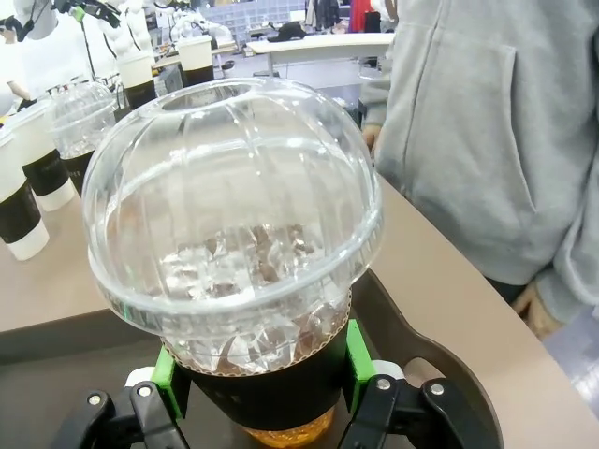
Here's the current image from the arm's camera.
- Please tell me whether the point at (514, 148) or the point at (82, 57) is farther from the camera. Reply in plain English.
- The point at (82, 57), I'd say.
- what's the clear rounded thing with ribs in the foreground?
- It's a transparent plastic dome lid on a cup.
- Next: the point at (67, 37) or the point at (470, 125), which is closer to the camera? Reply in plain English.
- The point at (470, 125) is closest.
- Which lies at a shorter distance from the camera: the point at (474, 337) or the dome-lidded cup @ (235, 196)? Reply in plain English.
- Looks like the dome-lidded cup @ (235, 196).
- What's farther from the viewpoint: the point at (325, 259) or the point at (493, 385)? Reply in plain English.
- I think the point at (493, 385).
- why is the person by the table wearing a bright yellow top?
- The top isn't yellow, it's grey.
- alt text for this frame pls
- Gripper holding a sleeved cup above a tray
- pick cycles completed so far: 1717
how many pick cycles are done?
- 1717 pick cycles
